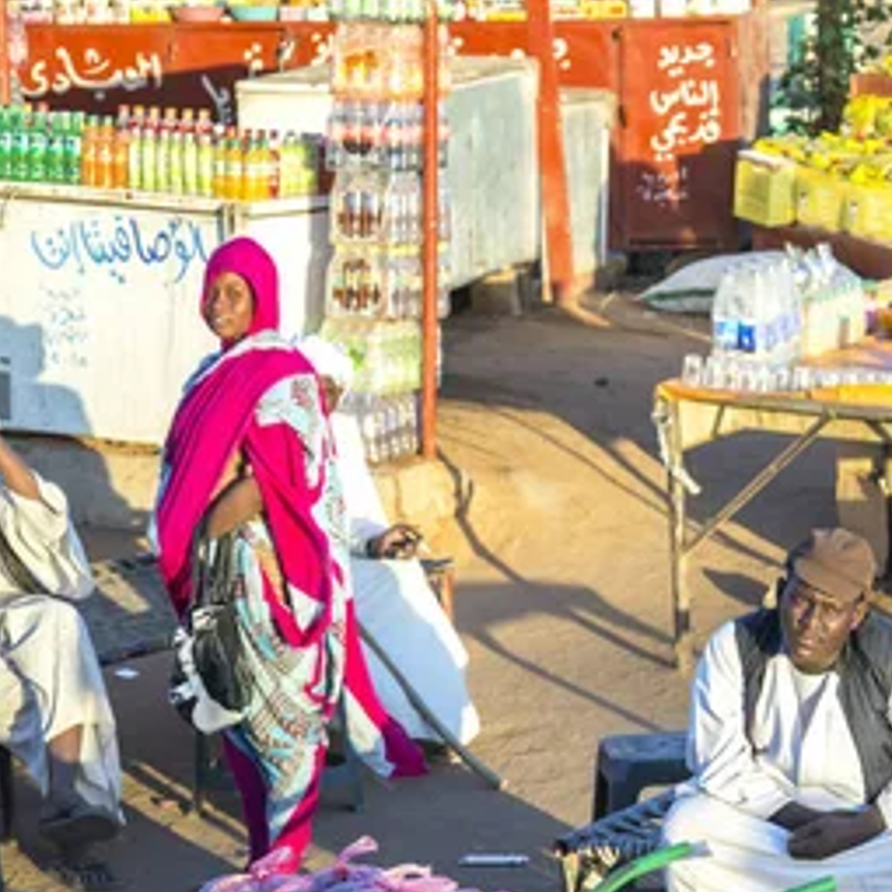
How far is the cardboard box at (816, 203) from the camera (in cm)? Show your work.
Edges: (818, 169), (818, 230)
Physical size ≈ 30.0 cm
Size in the image = 230 − 169 = 61 px
Focal length ≈ 2910 px
Depth = focal length × physical size ÷ size in the image = 2910 × 30.0 ÷ 61 = 1431.1 cm
